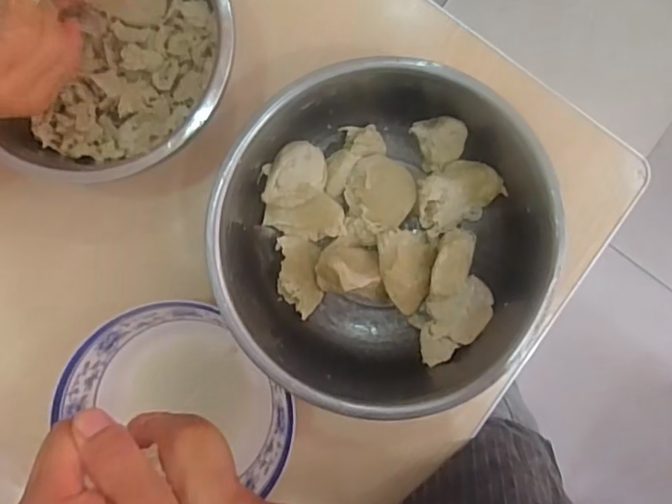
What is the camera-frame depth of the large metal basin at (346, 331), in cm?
49.6
